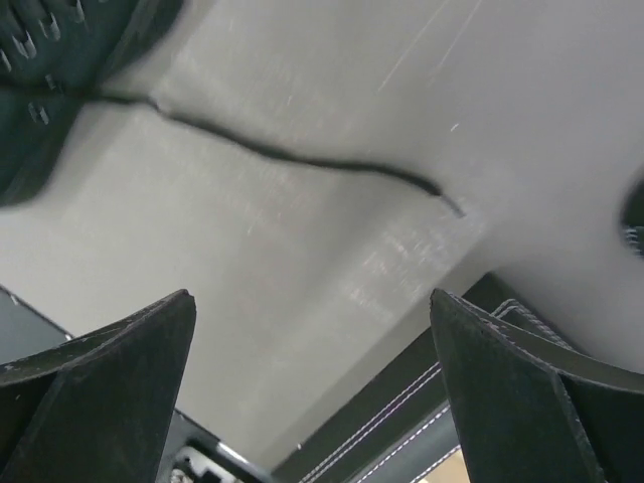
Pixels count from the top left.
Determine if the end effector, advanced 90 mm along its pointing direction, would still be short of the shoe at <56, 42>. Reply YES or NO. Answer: YES
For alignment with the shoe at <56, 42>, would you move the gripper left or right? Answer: My answer: left.
